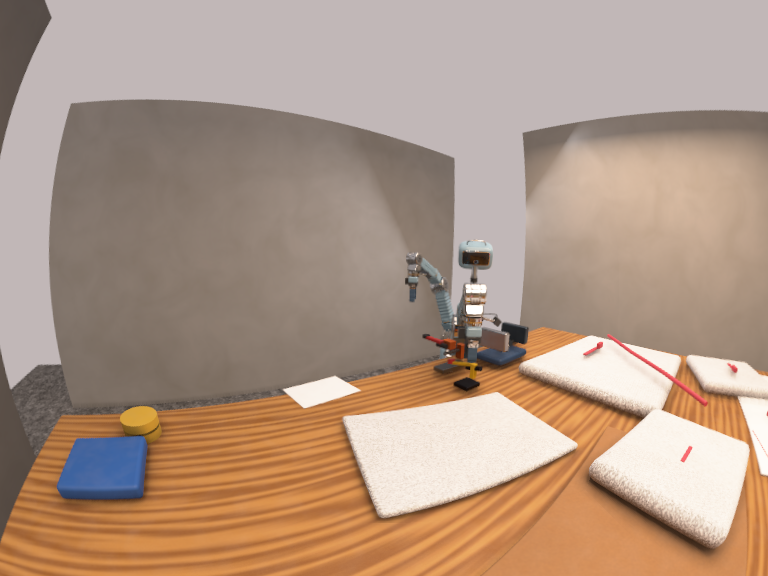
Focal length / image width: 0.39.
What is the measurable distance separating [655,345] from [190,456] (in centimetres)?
259.4

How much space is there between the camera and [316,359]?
2.60 metres

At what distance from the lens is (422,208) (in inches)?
122.93

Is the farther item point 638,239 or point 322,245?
point 322,245

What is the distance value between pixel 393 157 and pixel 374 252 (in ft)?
3.28

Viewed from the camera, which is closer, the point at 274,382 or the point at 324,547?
the point at 324,547

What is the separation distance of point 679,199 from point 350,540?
2530 millimetres

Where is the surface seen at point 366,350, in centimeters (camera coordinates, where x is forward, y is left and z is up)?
(290.6, 17.3, -61.7)

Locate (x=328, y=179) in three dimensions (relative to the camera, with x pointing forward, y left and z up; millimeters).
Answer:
(2473, 486, 950)

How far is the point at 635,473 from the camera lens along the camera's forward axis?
0.33 metres

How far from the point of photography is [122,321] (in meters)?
1.61

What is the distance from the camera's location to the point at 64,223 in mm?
1239

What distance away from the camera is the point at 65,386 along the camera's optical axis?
5.025 feet

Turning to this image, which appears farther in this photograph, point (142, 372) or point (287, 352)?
point (287, 352)

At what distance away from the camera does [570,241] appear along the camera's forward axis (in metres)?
2.09

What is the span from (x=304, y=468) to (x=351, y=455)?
0.349ft

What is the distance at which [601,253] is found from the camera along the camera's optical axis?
1875 mm

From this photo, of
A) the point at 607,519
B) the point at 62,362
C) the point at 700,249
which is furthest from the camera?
the point at 62,362

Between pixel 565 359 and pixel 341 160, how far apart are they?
235.6 cm

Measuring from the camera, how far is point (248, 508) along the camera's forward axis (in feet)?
1.22

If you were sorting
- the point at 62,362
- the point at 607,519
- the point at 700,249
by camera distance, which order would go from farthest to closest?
the point at 62,362, the point at 700,249, the point at 607,519

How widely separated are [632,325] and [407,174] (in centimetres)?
251.9

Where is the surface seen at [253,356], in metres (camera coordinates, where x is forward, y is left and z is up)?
(2.261, 1.074, -0.564)
